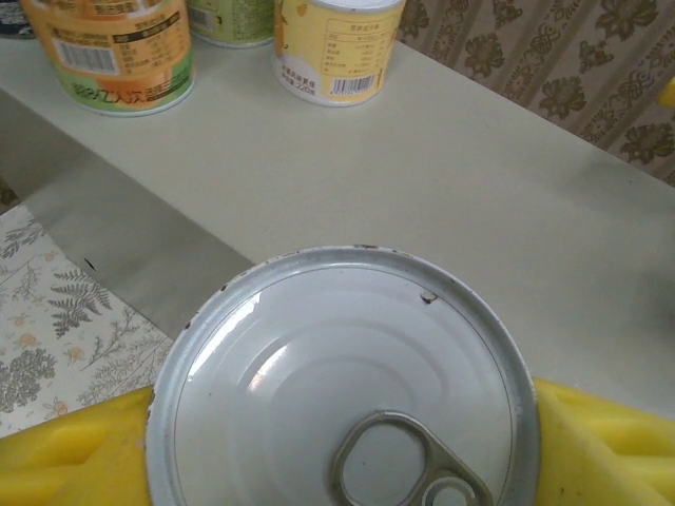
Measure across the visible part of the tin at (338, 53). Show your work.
True span ~ 6.8 cm
Endpoints: (275, 53), (390, 53)
Span in pixels = 390 - 275 = 115 px
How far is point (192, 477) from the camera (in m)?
0.074
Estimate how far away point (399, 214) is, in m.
0.219
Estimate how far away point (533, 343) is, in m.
0.192
